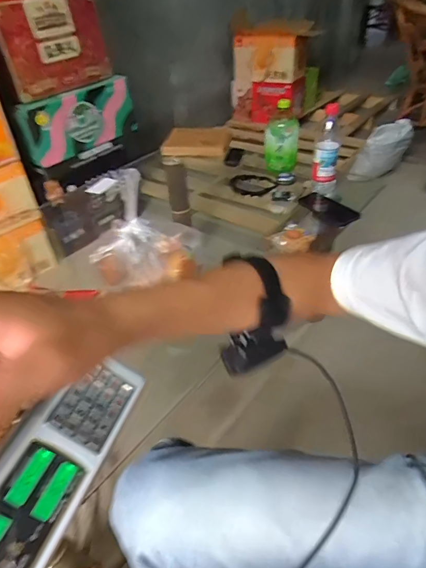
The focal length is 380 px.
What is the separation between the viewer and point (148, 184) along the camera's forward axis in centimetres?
204.9

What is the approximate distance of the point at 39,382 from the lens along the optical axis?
0.186 metres

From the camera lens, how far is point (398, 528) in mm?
385

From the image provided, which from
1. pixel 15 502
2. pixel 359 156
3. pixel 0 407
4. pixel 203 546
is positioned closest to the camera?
pixel 0 407

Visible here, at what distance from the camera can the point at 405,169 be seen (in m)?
2.349

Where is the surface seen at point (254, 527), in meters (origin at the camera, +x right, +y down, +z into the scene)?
(0.041, 0.243, 0.371)

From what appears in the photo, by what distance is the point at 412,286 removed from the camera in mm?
312

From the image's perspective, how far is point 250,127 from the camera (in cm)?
277.2

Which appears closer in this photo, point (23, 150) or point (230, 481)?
point (230, 481)

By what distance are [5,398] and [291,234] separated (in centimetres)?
79.1

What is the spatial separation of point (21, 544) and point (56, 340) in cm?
37.0

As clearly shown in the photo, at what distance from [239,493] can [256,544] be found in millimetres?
49

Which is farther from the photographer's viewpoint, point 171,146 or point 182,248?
point 171,146

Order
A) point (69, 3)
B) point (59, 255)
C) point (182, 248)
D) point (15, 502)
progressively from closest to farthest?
point (15, 502) < point (182, 248) < point (69, 3) < point (59, 255)

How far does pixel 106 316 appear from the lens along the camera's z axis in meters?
0.236

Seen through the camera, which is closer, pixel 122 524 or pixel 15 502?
pixel 122 524

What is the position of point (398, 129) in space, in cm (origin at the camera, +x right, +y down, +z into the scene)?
(98.0, -80.7, 208.0)

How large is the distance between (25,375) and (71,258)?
1.662 metres

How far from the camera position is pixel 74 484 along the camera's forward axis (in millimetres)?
480

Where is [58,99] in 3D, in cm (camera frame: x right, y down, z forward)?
(-57.5, -68.0, 146.7)

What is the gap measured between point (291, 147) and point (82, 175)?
903 mm

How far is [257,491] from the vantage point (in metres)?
0.386

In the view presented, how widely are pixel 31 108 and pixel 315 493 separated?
1.528 meters
